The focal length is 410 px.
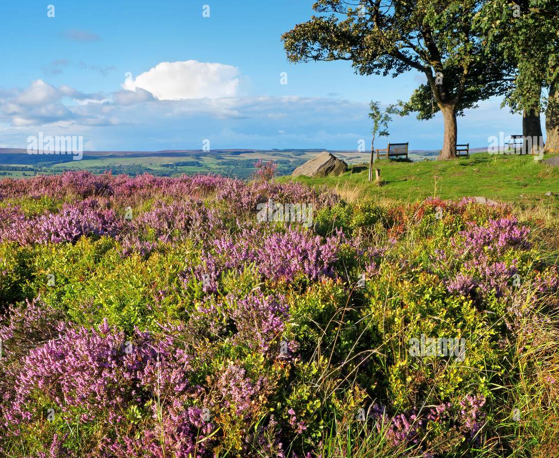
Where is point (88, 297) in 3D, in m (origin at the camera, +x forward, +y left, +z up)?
(4.17, 1.93, -0.69)

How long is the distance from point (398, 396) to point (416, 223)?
14.9 feet

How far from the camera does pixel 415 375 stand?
10.3 feet

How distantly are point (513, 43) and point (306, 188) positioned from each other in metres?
15.7

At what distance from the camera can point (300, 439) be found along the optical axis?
272 cm

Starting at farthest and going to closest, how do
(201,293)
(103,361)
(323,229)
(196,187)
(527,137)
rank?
1. (527,137)
2. (196,187)
3. (323,229)
4. (201,293)
5. (103,361)

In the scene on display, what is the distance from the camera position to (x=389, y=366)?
11.3 ft

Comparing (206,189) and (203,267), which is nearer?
(203,267)

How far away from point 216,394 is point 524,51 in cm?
2165

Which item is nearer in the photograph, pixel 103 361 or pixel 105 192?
pixel 103 361

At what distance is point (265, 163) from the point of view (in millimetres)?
10215

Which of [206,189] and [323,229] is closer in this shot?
[323,229]

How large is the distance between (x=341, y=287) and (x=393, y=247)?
6.92 ft

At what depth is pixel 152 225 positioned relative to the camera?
653cm

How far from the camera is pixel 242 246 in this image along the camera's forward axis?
4932mm

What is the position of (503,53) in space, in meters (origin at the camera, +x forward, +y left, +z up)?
(20.84, -11.35, 8.88)

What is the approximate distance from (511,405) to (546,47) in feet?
64.1

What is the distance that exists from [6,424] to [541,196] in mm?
15077

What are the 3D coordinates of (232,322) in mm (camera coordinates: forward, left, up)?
(3512, 399, -799)

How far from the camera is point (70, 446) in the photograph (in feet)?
9.03

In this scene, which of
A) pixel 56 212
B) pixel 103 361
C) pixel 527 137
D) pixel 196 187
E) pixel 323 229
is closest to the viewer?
pixel 103 361

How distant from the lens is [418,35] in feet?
84.7

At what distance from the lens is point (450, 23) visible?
20281 mm
